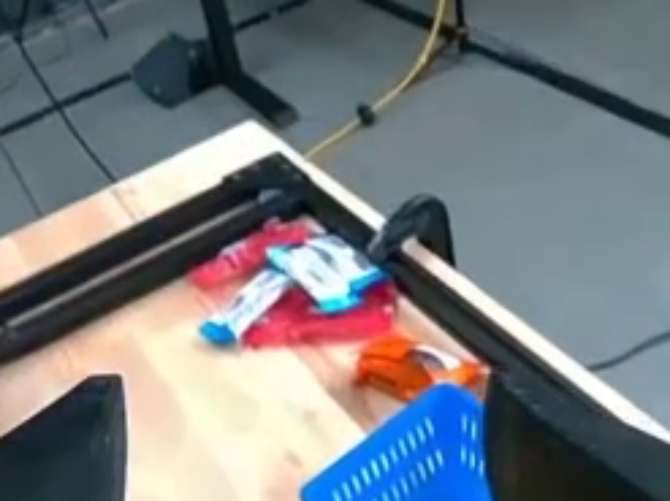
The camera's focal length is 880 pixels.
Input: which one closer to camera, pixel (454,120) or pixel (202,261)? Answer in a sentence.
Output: The nearer one is pixel (202,261).
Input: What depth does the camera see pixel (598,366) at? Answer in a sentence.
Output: Pixel (598,366) sits about 67.7 in away.
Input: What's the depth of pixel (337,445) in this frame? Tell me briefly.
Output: Around 22.4 in.
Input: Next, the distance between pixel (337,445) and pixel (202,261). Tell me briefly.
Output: Approximately 9.3 in.
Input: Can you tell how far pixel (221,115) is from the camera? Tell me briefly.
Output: Looks like 107.7 in.
